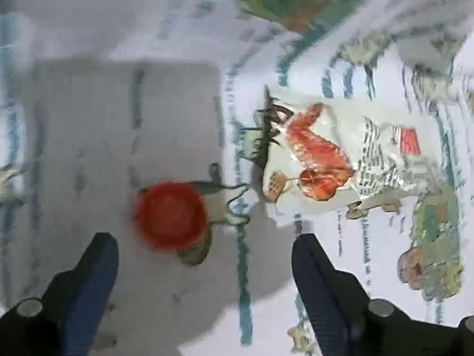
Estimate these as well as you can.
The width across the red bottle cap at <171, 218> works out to 3 centimeters.
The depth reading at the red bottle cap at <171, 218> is 15 centimeters.
